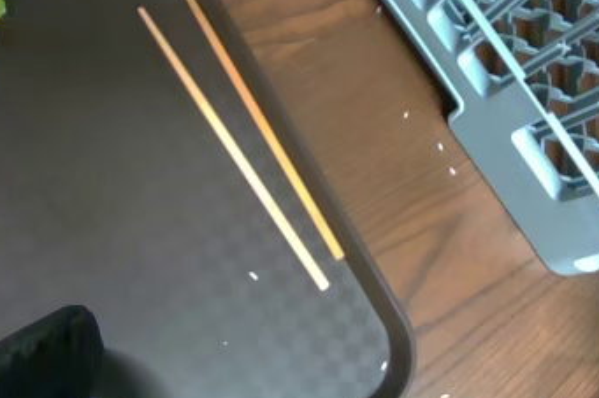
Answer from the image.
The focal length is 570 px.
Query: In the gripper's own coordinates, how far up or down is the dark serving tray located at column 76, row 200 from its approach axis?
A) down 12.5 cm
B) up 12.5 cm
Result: A)
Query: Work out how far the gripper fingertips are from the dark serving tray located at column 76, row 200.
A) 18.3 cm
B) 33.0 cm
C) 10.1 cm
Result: B)
